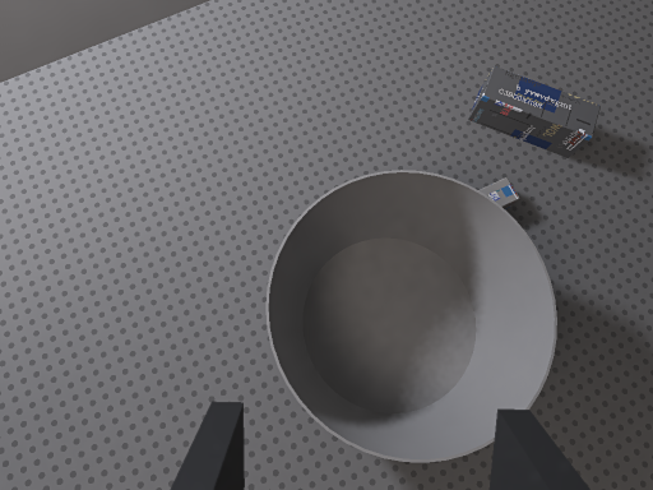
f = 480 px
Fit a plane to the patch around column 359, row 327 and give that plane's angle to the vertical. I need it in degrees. 90
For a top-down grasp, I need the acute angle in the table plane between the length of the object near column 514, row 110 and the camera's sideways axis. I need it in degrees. 23
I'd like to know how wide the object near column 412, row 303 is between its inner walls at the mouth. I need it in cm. 18.5
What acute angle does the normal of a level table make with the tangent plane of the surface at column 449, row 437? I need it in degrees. 13
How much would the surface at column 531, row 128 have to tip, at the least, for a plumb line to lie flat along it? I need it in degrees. 0
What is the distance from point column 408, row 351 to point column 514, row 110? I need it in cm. 22.6
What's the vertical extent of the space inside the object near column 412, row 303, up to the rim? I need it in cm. 8.8
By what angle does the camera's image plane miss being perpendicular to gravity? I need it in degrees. 17
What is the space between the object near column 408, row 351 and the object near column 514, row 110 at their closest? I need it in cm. 12.0
